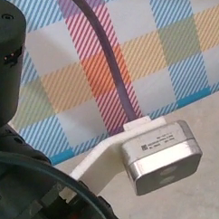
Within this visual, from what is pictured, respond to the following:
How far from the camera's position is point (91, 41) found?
715 millimetres

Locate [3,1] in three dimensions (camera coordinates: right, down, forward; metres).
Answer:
(-0.058, -0.059, 0.196)

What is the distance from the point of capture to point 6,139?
8.42 inches

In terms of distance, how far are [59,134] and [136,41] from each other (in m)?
0.255

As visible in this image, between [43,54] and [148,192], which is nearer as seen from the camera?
[148,192]

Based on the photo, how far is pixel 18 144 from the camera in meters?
0.220

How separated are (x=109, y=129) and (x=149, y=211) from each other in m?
0.305

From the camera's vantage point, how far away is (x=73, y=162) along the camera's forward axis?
0.701m

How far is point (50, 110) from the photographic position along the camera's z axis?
2.430ft

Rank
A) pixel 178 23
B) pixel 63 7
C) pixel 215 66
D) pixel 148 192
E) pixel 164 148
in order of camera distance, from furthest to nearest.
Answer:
1. pixel 215 66
2. pixel 178 23
3. pixel 63 7
4. pixel 148 192
5. pixel 164 148

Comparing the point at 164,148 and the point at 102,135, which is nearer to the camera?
the point at 164,148

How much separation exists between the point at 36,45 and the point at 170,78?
30.0cm

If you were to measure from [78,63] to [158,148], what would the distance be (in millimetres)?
540

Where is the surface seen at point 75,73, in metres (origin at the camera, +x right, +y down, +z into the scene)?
(-0.068, -0.073, 0.728)

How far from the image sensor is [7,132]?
0.221m

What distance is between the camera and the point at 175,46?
76.9 centimetres

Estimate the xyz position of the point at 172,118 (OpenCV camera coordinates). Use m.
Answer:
(0.129, 0.018, 0.727)

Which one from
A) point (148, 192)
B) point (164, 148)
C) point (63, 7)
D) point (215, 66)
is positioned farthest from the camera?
point (215, 66)

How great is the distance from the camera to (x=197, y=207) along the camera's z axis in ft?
1.597

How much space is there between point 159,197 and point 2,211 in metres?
0.375

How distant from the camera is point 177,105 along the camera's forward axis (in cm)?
82.1

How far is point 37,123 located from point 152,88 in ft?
0.852

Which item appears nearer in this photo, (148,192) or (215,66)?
(148,192)
